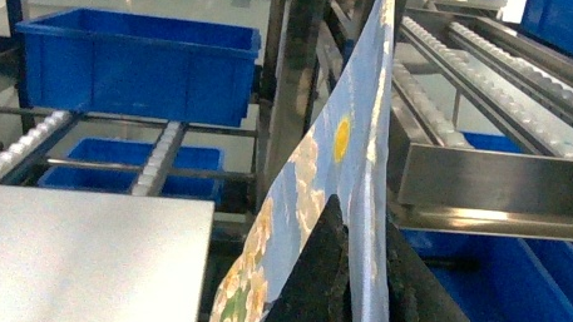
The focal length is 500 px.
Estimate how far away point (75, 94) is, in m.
1.01
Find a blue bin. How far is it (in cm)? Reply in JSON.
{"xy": [95, 60], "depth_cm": 98.4}
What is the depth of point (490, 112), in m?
0.80
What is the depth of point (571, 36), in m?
1.15
